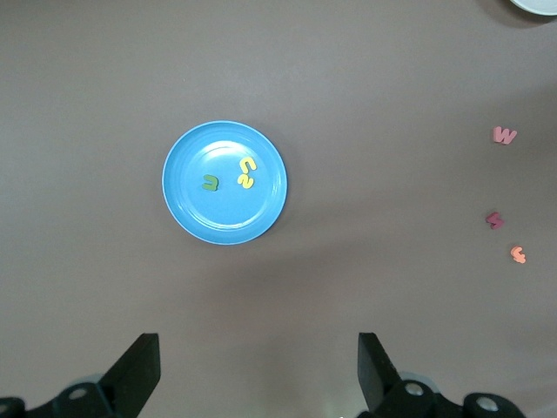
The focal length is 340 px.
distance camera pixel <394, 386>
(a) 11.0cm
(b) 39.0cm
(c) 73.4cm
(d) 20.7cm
a
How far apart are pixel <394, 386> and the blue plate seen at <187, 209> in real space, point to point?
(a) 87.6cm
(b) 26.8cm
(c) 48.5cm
c
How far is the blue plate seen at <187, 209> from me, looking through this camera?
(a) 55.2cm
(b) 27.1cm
a
